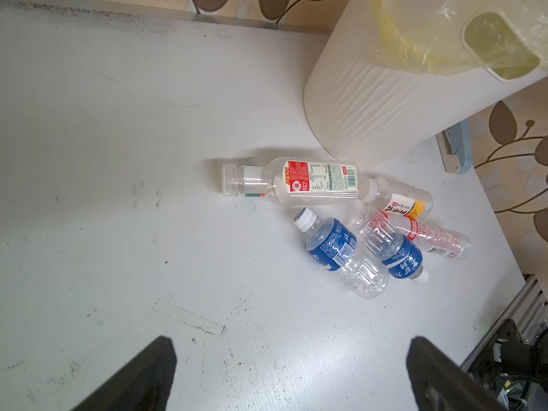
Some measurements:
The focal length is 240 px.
Query: Is 20 centimetres more than the distance from the fingertips to the white-capped bottle at column 389, row 195? Answer yes or no.
Result: no
